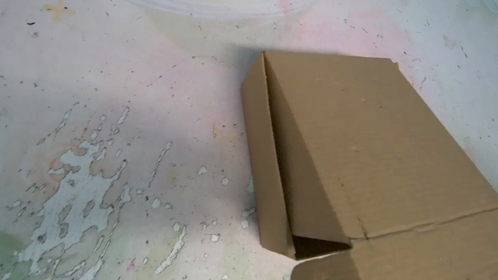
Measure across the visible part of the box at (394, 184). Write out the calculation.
True span ~ 16.1 cm
Edges: (293, 258), (454, 141)
Span in pixels = sqrt((454 - 293)**2 + (258 - 141)**2) = 199 px
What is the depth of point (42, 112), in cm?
19.2
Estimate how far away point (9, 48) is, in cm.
19.5
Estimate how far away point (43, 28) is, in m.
0.205
